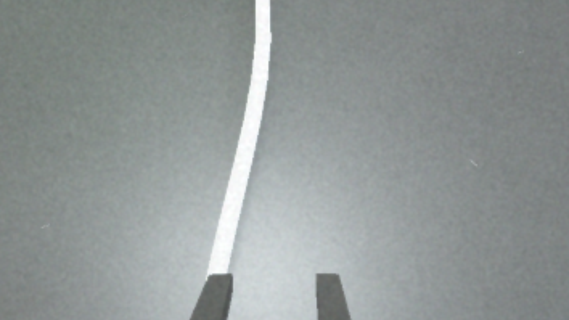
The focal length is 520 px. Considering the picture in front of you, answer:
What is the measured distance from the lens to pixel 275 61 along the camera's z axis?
7.22 inches

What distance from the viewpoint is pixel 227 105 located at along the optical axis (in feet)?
0.574

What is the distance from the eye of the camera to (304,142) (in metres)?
0.167

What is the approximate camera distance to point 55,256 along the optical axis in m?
0.151

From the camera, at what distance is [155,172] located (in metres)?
0.163

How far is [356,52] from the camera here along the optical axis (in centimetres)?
18.4

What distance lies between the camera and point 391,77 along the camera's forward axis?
17.8 centimetres

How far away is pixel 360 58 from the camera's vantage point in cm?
18.3

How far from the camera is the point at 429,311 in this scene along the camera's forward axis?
0.456 feet
